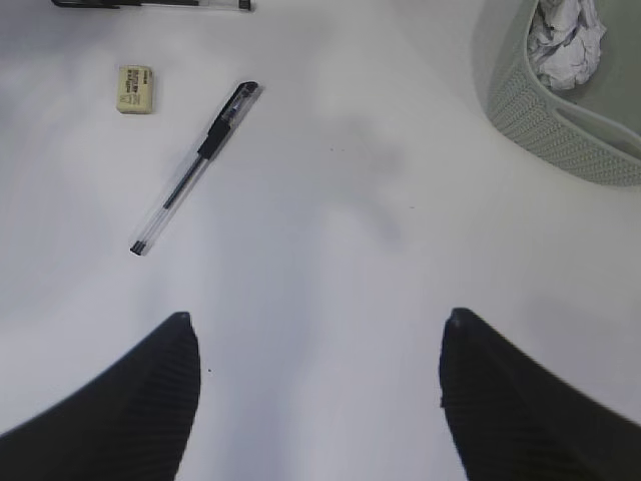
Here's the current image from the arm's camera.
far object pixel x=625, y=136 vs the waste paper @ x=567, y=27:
the waste paper @ x=567, y=27
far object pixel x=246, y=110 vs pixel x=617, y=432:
pixel x=246, y=110
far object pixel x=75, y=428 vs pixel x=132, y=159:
pixel x=132, y=159
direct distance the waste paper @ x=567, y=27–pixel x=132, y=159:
31.8 centimeters
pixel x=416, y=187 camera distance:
37.0 centimeters
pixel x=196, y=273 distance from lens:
34.7 centimeters
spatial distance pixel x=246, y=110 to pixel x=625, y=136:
24.9 centimeters
